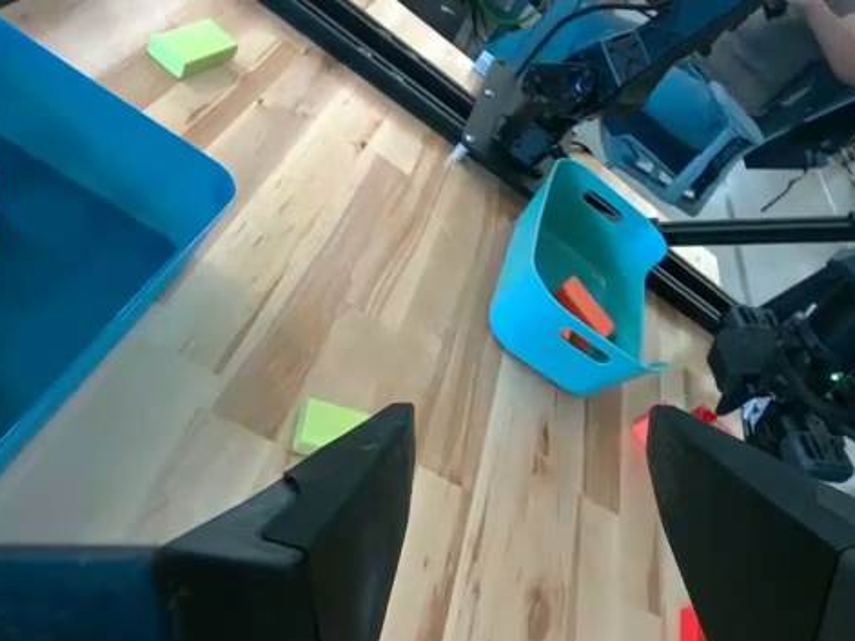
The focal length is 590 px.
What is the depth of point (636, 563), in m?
0.45
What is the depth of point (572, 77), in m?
0.54
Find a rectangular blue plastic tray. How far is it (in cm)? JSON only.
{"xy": [115, 197], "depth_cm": 33.9}
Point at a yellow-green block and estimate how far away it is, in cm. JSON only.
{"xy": [196, 46], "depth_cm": 43.0}
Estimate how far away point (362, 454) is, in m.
0.08
